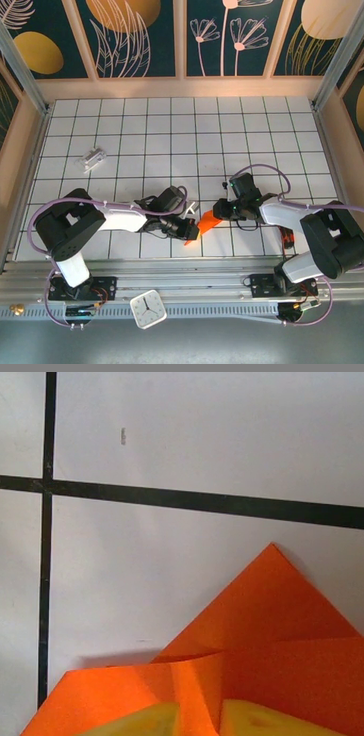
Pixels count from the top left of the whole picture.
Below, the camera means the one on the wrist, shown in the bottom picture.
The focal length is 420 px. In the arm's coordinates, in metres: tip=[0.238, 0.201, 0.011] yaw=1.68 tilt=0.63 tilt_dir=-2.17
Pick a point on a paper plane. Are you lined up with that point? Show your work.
Paper plane: pixel (353, 670)
Spot straight below the gripper: (202, 723)
Gap right in the picture ≈ 0.032 m
Gap up in the picture ≈ 0.017 m
Picture right, in the arm's axes = (cos(yaw), sin(yaw)) = (cos(1.68), sin(1.68)) = (-0.109, 0.994)
Picture up, in the arm's axes = (-sin(yaw), cos(yaw)) = (-0.994, -0.109)
Move = gap right × picture right + gap up × picture up = 0.032 × (-0.109, 0.994) + 0.017 × (-0.994, -0.109) = (-0.020, 0.030) m
Goal = tip + move = (0.238, 0.201) + (-0.020, 0.030) = (0.218, 0.231) m
Length of the move = √((-0.020)² + 0.030²) = 0.036 m
Lined up (within 0.02 m)? 0.036 ≥ 0.02, so no
